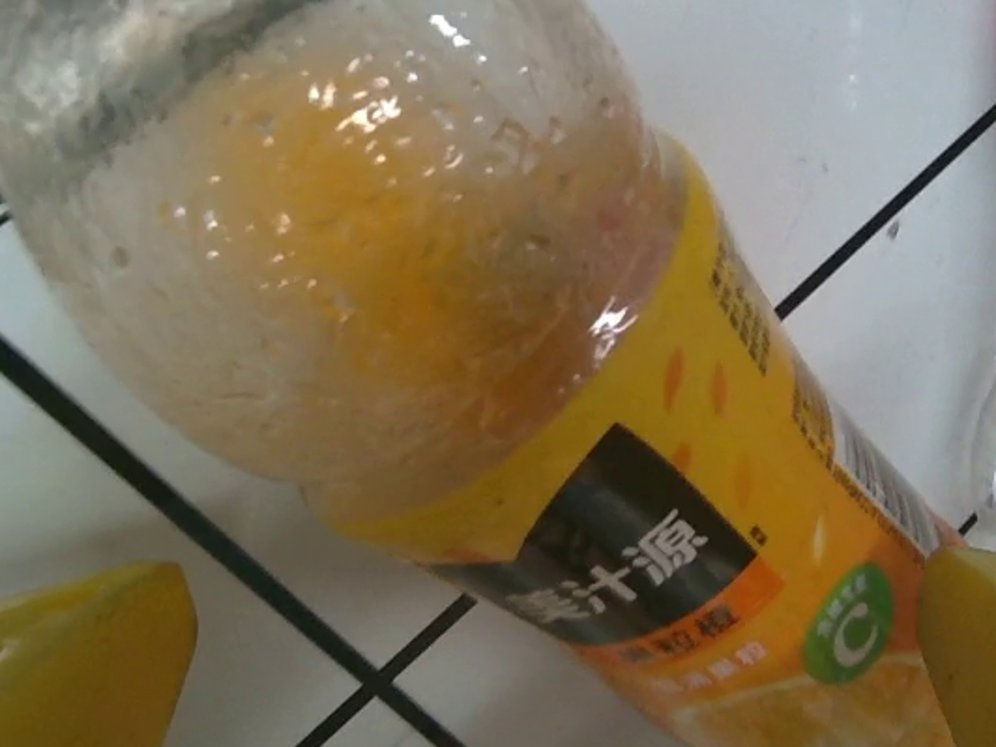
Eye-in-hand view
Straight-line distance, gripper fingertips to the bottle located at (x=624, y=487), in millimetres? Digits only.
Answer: 23
